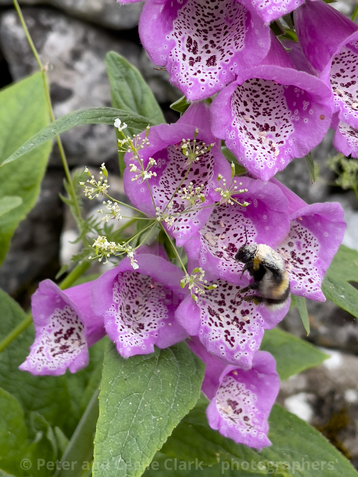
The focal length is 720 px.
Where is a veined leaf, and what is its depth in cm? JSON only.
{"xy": [130, 95], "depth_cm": 22.5}
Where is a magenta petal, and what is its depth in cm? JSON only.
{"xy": [271, 116], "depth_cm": 17.2}
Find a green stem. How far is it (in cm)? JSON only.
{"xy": [175, 251], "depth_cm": 17.5}
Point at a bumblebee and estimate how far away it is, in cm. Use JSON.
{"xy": [264, 274], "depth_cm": 18.0}
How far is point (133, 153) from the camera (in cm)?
17.0
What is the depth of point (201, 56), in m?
0.166
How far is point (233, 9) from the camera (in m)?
0.171
